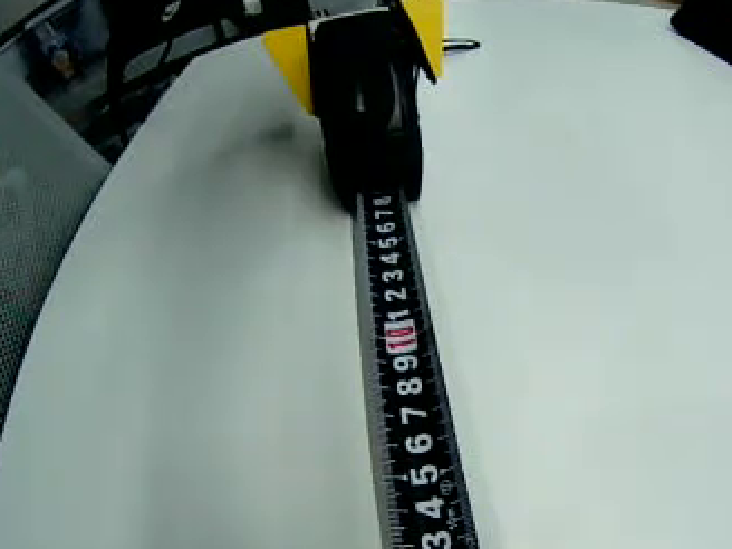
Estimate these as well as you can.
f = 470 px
From where this photo was taken, how far away is pixel (442,454)?
1. 3.2 cm 2. 8.1 cm 3. 5.1 cm 4. 13.0 cm
Answer:
4. 13.0 cm
How far is pixel (663,90) from where the picture was taken?
1. 60.3 cm 2. 29.8 cm 3. 14.7 cm
Answer:
2. 29.8 cm
Who is nearer to the camera, pixel (148,68) or pixel (440,259)?
1. pixel (440,259) 2. pixel (148,68)
Answer:
1. pixel (440,259)
how far away is pixel (148,68) from pixel (621,512)
1. 236.8 cm 2. 122.9 cm 3. 879.7 cm 4. 456.4 cm
Answer:
2. 122.9 cm
Is pixel (516,226) nearer than 9 cm to the camera or not?
1. Yes 2. No
Answer:
2. No
Which of pixel (467,409) and pixel (621,512) is the camera farther from?
1. pixel (467,409) 2. pixel (621,512)
Answer:
1. pixel (467,409)
